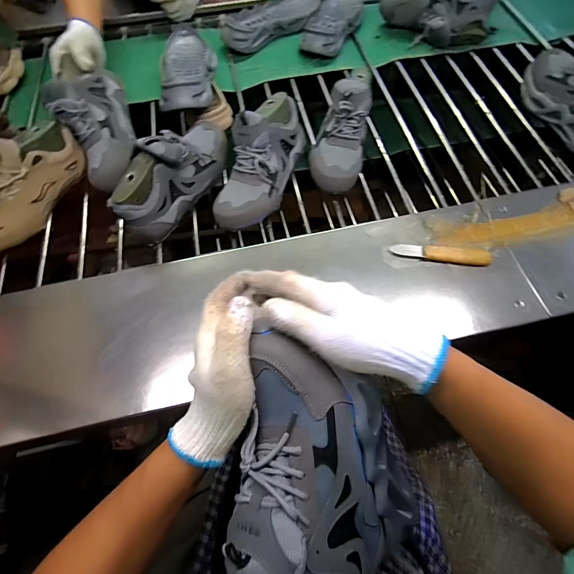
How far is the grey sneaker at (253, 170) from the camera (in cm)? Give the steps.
Edge pixels: (279, 92), (245, 228)
Actual size across the line of sight ≈ 25.6 cm
Size in the image = √((279 - 245)² + (228 - 92)²) = 140 px
Focal length ≈ 320 px
Distance from the camera = focal length × actual size / size in the image = 320 × 25.6 / 140 = 58.5 cm
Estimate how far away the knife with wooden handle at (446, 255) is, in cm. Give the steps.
Edge pixels: (388, 250), (492, 259)
Actual size across the line of sight ≈ 17.4 cm
Size in the image = √((492 - 388)² + (259 - 250)²) = 104 px
Distance from the camera = focal length × actual size / size in the image = 320 × 17.4 / 104 = 53.5 cm
